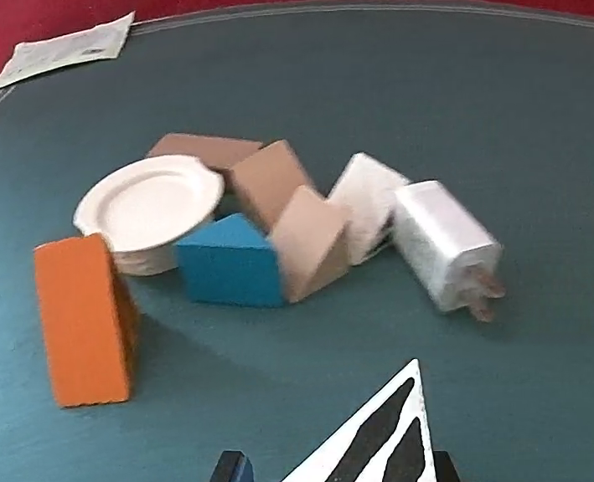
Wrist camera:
### in the picture how much farther away the spot at pixel (93,100) is than the spot at pixel (273,160)
138 millimetres

### How far into the scene is the spot at pixel (165,165), counting from the camera?
236 millimetres

### Roughly how far is the spot at pixel (273,160) from the spot at pixel (93,100) in the actual scene?
214 millimetres

### What's the z-distance of the spot at pixel (88,120) from the camera?
341 millimetres

### Looking at this photo, what's the depth of the spot at pixel (202,43)?
428 millimetres

### Please report the distance between the lens and the spot at pixel (500,153).
267 millimetres

### So how far is the spot at pixel (349,404) from the spot at pixel (88,120)?
282 millimetres

### what depth is the spot at pixel (349,404) at
161 millimetres

